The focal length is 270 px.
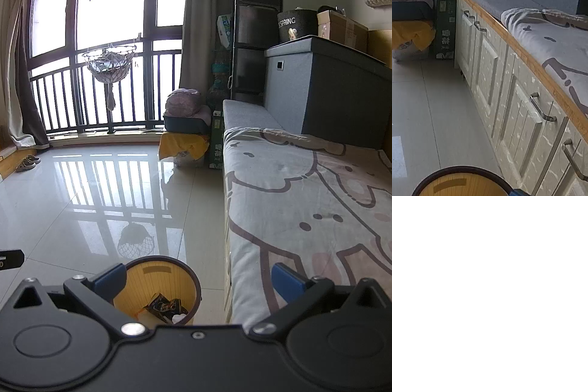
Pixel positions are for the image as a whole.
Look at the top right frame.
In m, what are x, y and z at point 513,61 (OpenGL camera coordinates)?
(0.070, 0.105, -0.772)

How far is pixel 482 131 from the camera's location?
1.137 metres

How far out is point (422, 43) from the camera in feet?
4.883

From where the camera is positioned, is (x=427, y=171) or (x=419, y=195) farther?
(x=427, y=171)

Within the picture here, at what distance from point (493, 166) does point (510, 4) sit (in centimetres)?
58.8

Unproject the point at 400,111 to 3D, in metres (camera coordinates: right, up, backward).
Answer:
(-0.413, -0.061, -1.185)

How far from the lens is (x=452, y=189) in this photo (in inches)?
25.21

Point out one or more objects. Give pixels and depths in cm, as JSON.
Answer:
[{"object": "yellow-draped stool", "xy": [403, 38], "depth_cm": 142.8}, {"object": "round yellow trash bin", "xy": [457, 190], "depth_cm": 64.7}]

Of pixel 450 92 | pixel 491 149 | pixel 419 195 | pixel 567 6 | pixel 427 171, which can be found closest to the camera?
pixel 419 195

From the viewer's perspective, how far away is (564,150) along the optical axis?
0.500 meters

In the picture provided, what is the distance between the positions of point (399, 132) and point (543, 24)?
0.737 m

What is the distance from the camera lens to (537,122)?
0.652 meters

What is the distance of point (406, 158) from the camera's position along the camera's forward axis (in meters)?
0.950

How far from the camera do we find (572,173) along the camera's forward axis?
509mm

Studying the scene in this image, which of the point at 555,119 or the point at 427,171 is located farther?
the point at 427,171

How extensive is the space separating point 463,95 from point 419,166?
511mm

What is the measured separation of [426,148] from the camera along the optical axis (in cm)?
101.1

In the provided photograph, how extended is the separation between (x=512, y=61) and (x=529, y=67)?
0.490 ft
